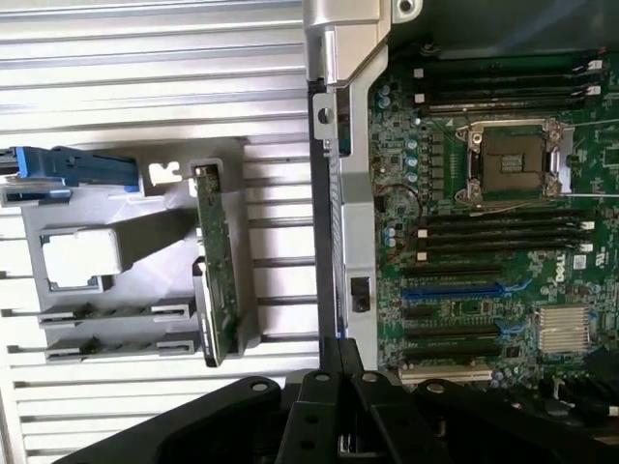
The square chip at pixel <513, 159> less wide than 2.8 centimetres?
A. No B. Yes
A. No
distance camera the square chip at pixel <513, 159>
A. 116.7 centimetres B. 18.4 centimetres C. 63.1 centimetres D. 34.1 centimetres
D. 34.1 centimetres
